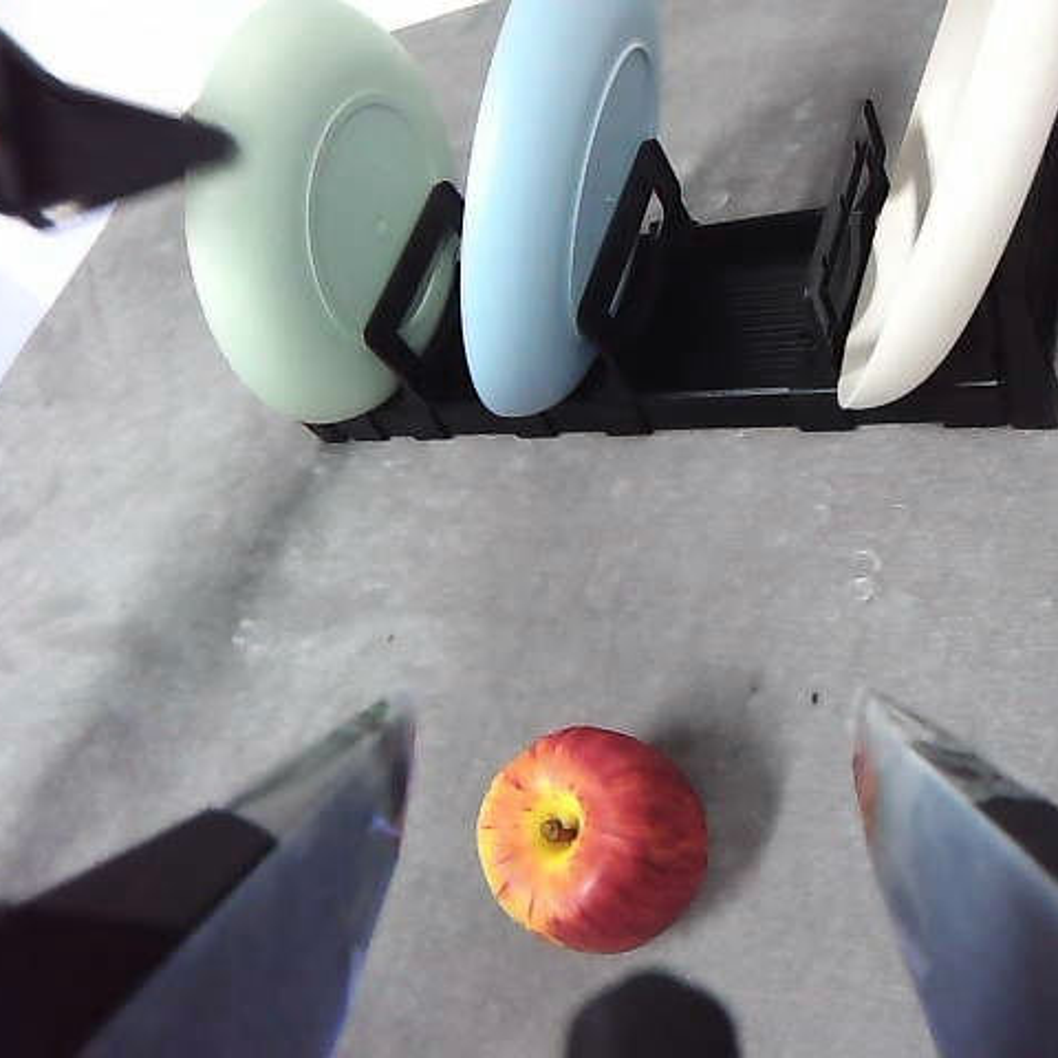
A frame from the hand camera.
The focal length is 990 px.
Counting pixel columns from the left edge, does the plate at pixel (x=298, y=225) come before the middle column? Answer: Yes.
After a pan to centre the plate at pixel (x=298, y=225) that stops halfway, on which side of centre does the plate at pixel (x=298, y=225) remain, right or left? Answer: Left.
